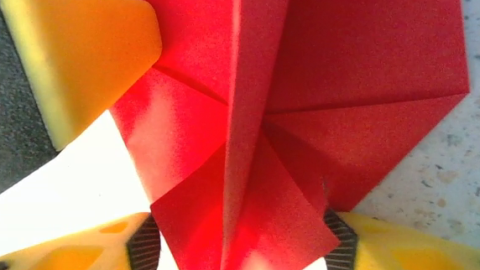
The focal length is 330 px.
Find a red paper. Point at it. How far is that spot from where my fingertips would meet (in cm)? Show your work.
Where the fingertips would meet: at (241, 228), depth ≈ 9.3 cm
Red paper: at (313, 59), depth ≈ 7.7 cm
Ahead = object depth - fingertip depth = 7.7 - 9.3 = -1.6 cm
Right of the fingertips ≈ 1.7 cm
Down from the fingertips ≈ -4.6 cm
Distance = sqrt(ahead^2 + right^2 + down^2) = sqrt((-1.6)^2 + 1.7^2 + (-4.6)^2) = 5.2 cm
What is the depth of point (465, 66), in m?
0.07
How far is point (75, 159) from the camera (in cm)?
15.4
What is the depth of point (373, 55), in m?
0.07
